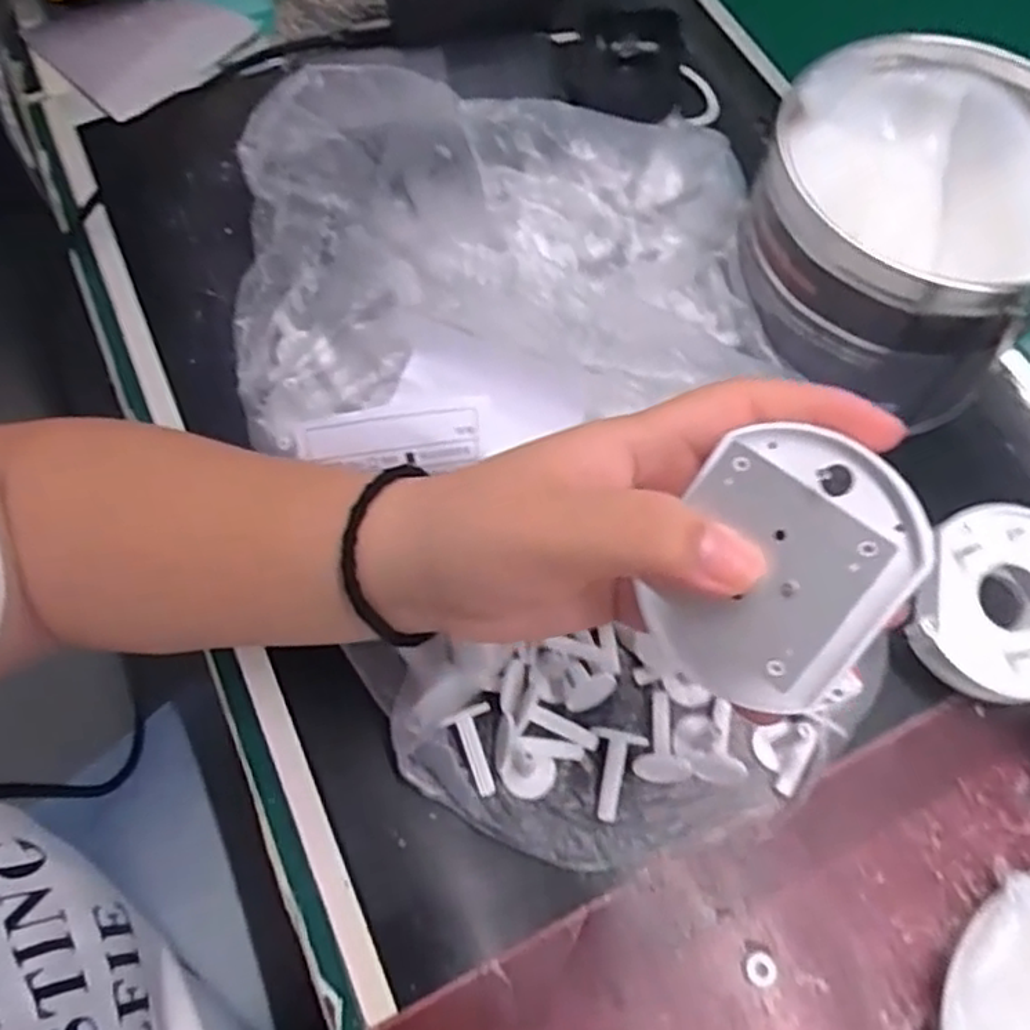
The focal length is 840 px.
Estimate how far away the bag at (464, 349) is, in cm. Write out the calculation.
Edge pixels: (378, 65), (626, 870)
Physical span: about 33.6 cm
Span in the image = sqrt((626 - 378)^2 + (870 - 65)^2) = 842 px
Depth = focal length * physical span / span in the image = 840 * 33.6 / 842 = 33.5 cm
